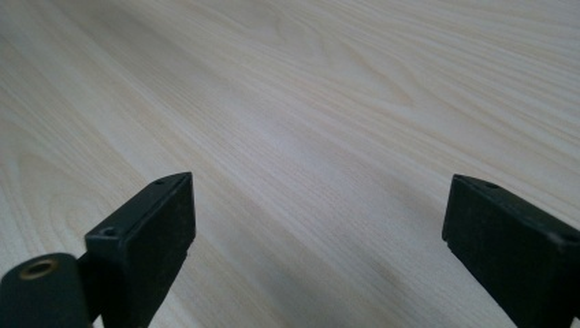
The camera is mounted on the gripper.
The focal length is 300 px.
The distance from the camera to the spot at pixel (379, 112) is 170 mm.
The spot at pixel (465, 111) is at a depth of 168 mm.
The spot at pixel (134, 88) is at a depth of 190 mm.
Seen from the camera, the spot at pixel (155, 126) lies at a depth of 173 mm.
The spot at pixel (341, 101) appears at a camera distance of 176 mm.
